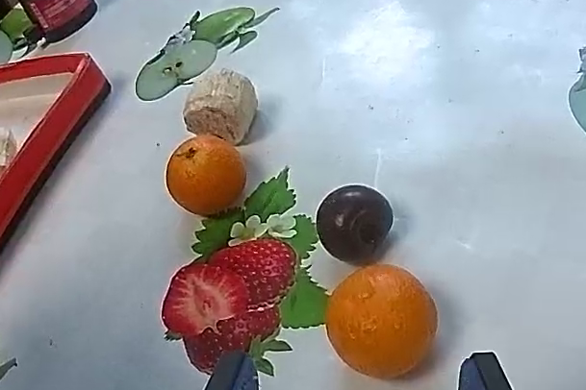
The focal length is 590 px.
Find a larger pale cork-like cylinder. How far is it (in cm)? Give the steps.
Position in the image: (221, 106)
Endpoints: (187, 94), (256, 114)
Span in the image = sqrt((256 - 187)**2 + (114 - 94)**2) = 72 px
Real span ~ 3.4 cm
Distance from the camera = focal length * real span / span in the image = 590 * 3.4 / 72 = 27.9 cm
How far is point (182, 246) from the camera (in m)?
0.249
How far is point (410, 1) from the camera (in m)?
0.320
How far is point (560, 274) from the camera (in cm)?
19.0
